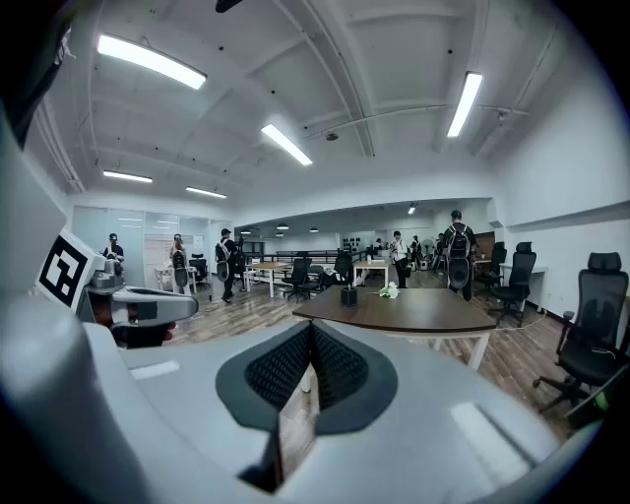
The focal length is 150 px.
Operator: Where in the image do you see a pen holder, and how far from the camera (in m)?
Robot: <347, 295>, 1.05 m
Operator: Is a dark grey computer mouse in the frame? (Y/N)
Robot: N.
